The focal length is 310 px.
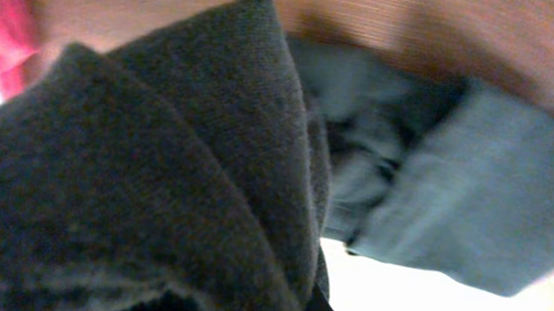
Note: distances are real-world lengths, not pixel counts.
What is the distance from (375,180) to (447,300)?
0.195 metres

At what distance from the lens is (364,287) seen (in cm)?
33.0

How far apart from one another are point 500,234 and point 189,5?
1.016 ft

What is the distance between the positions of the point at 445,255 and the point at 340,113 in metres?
0.164

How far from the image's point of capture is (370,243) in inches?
10.77

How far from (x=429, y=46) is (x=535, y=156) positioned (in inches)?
4.81

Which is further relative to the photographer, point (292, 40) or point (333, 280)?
point (333, 280)

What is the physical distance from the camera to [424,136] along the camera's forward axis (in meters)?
0.227

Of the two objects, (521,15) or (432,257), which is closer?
(521,15)

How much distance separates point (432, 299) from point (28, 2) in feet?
1.476

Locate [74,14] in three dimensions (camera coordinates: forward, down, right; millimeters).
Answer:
(209, -98, -141)

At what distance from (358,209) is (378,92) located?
10.1cm

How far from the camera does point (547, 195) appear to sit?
9.76 inches

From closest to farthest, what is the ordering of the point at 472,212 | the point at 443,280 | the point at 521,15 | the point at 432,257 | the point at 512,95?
1. the point at 521,15
2. the point at 512,95
3. the point at 472,212
4. the point at 432,257
5. the point at 443,280

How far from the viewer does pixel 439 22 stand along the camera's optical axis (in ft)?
0.659

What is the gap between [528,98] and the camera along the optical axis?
0.730ft

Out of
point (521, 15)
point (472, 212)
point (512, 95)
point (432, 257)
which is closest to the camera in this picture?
point (521, 15)

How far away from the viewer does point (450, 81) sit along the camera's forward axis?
21.9 cm

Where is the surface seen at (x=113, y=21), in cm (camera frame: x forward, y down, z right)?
(21.0, -9.4, -11.4)

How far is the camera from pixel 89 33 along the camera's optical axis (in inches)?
8.48

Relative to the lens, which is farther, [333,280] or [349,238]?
[333,280]

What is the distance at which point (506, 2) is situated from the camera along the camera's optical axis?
0.194 m

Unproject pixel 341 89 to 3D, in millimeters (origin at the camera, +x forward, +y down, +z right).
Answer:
(221, -48, 47)
